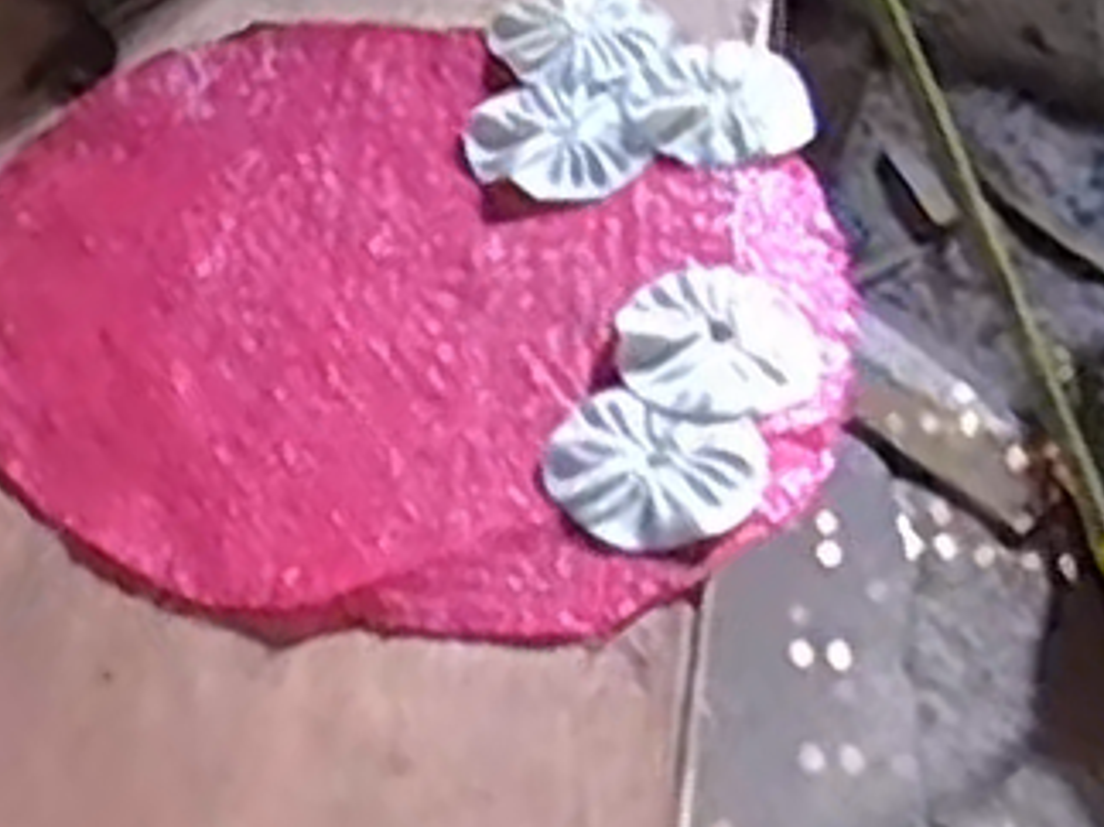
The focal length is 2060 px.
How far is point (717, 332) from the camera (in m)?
0.774
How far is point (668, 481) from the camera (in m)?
0.732
